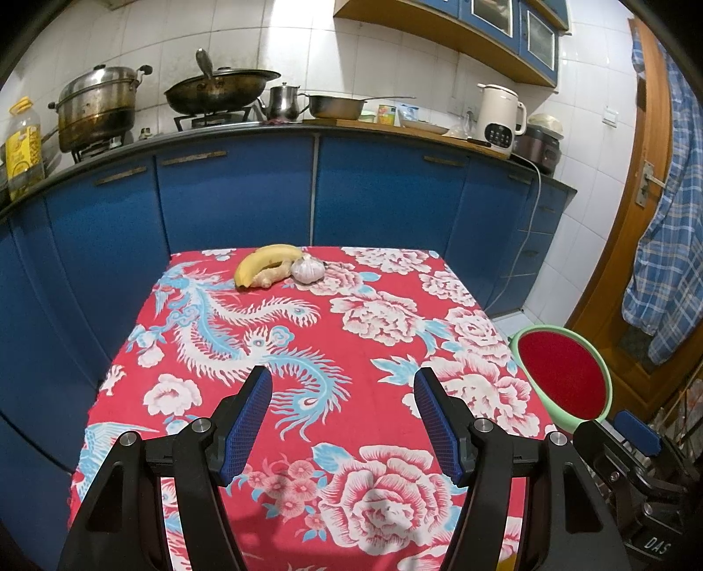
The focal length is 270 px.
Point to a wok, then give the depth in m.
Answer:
(220, 90), 0.487 m

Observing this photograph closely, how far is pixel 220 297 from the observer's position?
39.1cm

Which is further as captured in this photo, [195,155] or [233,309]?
[195,155]

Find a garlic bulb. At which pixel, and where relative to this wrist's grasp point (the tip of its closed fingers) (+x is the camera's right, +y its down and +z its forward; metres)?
(308, 270), offset (-0.059, -0.082, 0.294)

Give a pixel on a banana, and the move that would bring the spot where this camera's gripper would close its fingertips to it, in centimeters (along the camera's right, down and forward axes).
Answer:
[264, 262], offset (-13.9, -10.1, 31.4)

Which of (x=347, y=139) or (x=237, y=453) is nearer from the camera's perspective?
(x=237, y=453)

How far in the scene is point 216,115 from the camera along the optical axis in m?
0.599

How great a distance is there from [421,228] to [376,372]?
599 mm

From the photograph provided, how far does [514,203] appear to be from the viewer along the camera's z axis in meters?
0.846

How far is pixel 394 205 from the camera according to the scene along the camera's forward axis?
0.714 meters

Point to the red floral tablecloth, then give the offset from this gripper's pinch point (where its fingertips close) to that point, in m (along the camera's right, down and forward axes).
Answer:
(374, 352), offset (0.035, 0.029, 0.204)

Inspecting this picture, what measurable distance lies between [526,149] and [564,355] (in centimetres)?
103.5

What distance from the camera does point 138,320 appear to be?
0.328m

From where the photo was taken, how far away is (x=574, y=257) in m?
0.988

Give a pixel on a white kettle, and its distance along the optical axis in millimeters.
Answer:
(499, 119), 727 millimeters

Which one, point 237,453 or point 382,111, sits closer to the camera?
point 237,453

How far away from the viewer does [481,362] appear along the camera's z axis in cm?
33.2

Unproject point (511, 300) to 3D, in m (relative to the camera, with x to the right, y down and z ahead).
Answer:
(0.870, -0.001, 1.240)

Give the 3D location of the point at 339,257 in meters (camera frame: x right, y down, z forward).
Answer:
(-0.012, -0.083, 0.522)

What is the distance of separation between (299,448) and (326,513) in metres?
0.069

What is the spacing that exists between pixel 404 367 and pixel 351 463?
0.138 meters

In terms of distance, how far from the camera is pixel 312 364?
309mm
